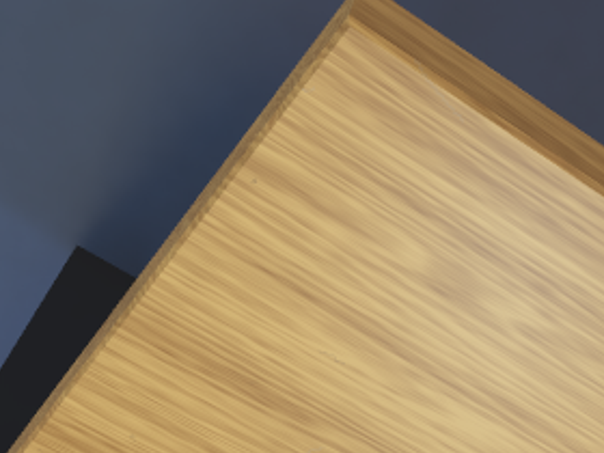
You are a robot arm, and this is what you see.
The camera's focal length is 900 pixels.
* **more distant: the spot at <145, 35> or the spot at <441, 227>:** spot at <145, 35>
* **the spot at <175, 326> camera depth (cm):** 34.7
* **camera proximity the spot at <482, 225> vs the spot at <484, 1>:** spot at <482, 225>
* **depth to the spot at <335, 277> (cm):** 31.6
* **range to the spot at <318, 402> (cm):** 35.9
